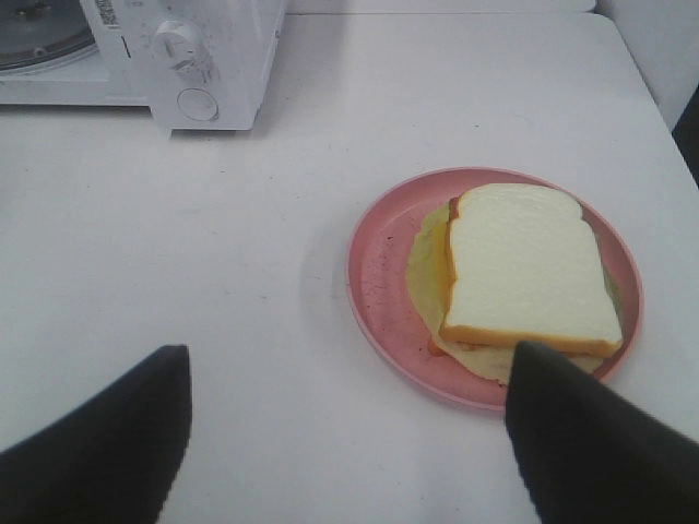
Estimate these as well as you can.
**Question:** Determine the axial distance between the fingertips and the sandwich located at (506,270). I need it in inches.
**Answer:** 9.2 in.

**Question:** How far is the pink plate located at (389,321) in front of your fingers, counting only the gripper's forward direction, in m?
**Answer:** 0.251 m.

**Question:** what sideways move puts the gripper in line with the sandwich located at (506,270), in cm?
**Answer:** 11.1 cm right.

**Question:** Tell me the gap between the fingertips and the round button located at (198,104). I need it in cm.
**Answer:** 43.8 cm.

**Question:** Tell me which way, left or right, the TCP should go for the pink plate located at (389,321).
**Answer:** Right.

